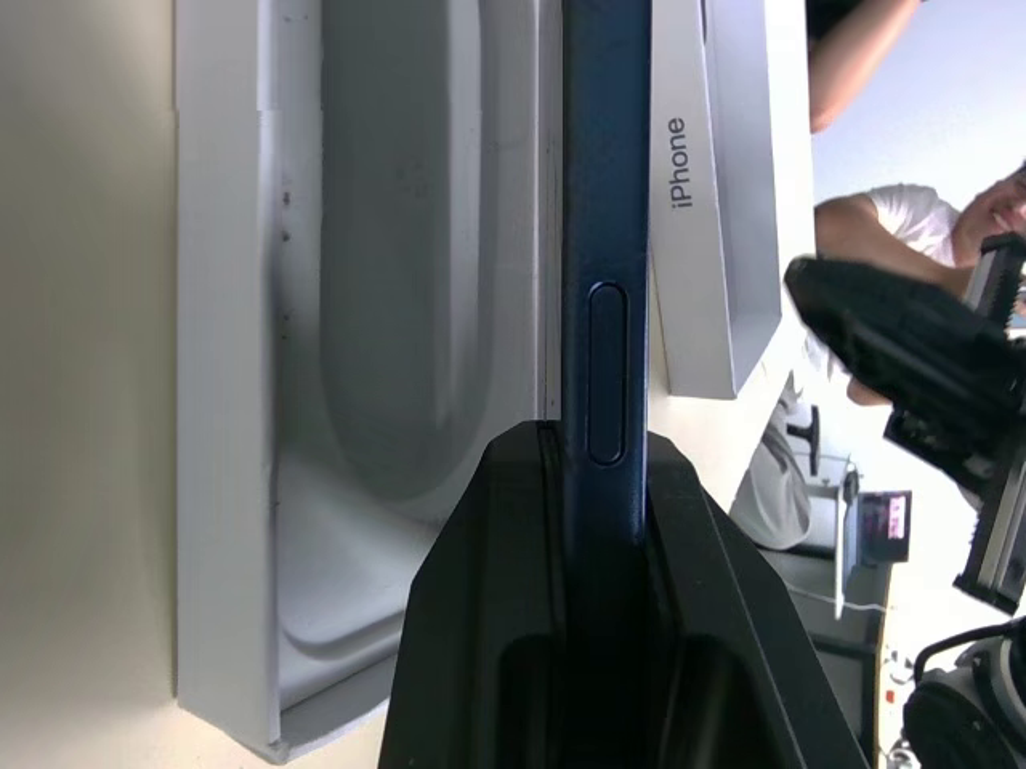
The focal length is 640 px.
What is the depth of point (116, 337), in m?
0.084
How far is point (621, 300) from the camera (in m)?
0.064
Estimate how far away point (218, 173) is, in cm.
8.5
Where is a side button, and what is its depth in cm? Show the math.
Location: (608, 370)
Endpoints: (607, 282), (607, 465)
Apparent size = 465 - 282 = 183 px
True size ~ 1.9 cm
Depth = focal length * true size / apparent size = 640 * 1.9 / 183 = 6.6 cm
